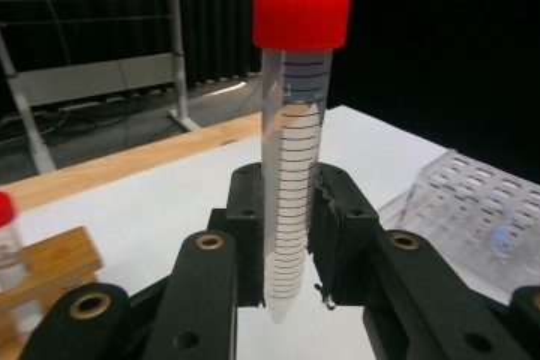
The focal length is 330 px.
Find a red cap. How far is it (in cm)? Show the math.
Location: (302, 26)
Opposite edges: (254, 25), (345, 25)
Apparent size = 345 - 254 = 91 px
Real size: about 1.8 cm
Depth = focal length * real size / apparent size = 330 * 1.8 / 91 = 6.5 cm
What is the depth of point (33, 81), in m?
1.403
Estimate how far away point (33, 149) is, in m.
1.483
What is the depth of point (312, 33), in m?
0.062
